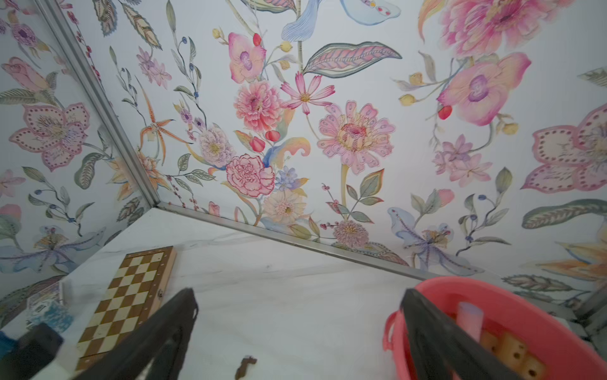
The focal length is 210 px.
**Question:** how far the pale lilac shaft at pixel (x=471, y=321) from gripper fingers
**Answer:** Approx. 299 millimetres.

